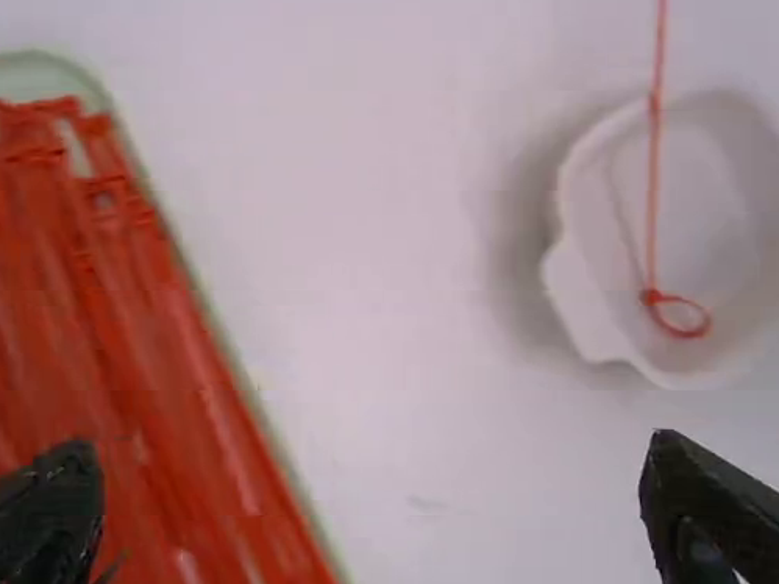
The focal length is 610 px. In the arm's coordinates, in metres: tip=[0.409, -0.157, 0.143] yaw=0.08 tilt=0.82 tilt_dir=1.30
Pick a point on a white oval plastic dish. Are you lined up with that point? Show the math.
White oval plastic dish: at (748, 252)
Spot straight below the gripper: (231, 446)
Offset right in the image ≈ 0.320 m
Offset up in the image ≈ 0.114 m
Image right, in the arm's axes = (cos(yaw), sin(yaw)) = (cos(0.08), sin(0.08)) = (0.997, 0.080)
Image up, in the arm's axes = (-sin(yaw), cos(yaw)) = (-0.080, 0.997)
Move = offset right × image right + offset up × image up = 0.320 × (0.997, 0.080) + 0.114 × (-0.080, 0.997) = (0.310, 0.139) m
Target = tip + move = (0.409, -0.157) + (0.310, 0.139) = (0.719, -0.018) m
Length of the move = √(0.310² + 0.139²) = 0.340 m
Lined up (within 0.02 m)? 0.340 ≥ 0.02, so no
